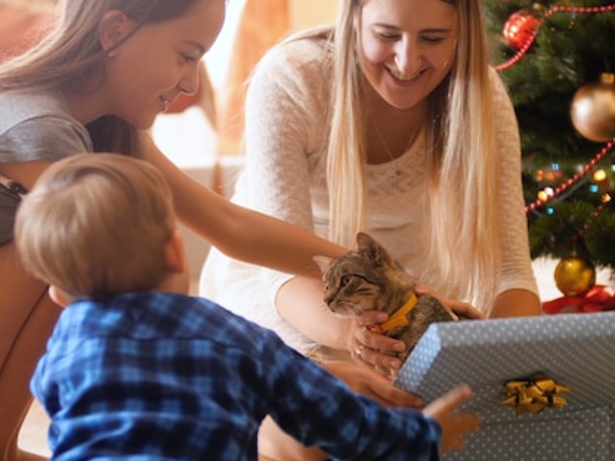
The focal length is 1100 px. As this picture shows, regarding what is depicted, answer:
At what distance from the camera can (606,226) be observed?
2.35 meters

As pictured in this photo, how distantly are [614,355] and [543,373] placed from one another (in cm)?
10

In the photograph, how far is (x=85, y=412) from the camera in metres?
1.12

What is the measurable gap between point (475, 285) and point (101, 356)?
1.08 meters

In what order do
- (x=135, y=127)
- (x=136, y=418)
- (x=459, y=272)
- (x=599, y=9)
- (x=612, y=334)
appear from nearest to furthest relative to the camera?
(x=136, y=418) < (x=612, y=334) < (x=135, y=127) < (x=459, y=272) < (x=599, y=9)

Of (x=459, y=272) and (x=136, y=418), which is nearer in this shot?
(x=136, y=418)

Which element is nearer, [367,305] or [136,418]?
[136,418]

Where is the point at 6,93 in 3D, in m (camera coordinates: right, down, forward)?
(-0.42, -0.19, 1.55)

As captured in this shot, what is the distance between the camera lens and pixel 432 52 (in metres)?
1.89

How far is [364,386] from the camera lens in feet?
4.72

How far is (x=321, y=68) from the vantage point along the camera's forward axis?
6.85 ft

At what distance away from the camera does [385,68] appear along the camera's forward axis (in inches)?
76.1

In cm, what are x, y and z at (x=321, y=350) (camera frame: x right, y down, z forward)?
(3, 22, 204)

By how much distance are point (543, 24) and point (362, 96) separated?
1.97 feet

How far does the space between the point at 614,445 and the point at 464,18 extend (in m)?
0.76

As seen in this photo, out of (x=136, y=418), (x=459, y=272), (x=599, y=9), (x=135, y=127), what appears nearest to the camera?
(x=136, y=418)

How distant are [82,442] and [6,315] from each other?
522mm

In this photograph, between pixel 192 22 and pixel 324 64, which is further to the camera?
pixel 324 64

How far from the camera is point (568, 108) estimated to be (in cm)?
252

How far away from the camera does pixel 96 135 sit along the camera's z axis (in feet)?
5.74

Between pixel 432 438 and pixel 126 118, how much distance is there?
741 mm

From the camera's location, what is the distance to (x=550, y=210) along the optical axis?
8.08 feet

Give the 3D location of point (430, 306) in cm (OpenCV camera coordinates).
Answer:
(19, 11, 165)
